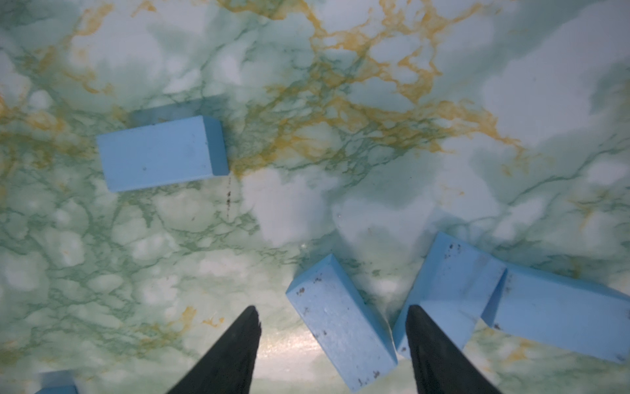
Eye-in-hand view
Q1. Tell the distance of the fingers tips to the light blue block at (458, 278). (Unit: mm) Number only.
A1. 63

